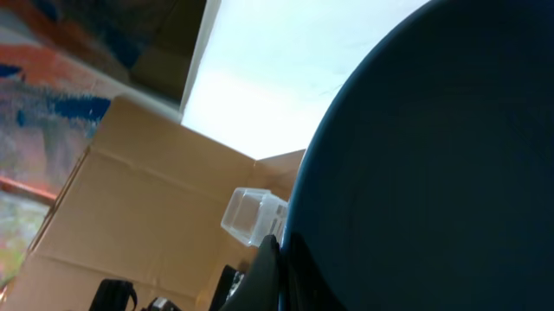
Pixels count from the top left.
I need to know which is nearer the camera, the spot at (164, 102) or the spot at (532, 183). The spot at (532, 183)
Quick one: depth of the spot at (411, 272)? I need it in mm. 127 mm
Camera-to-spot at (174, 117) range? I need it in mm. 1139 mm
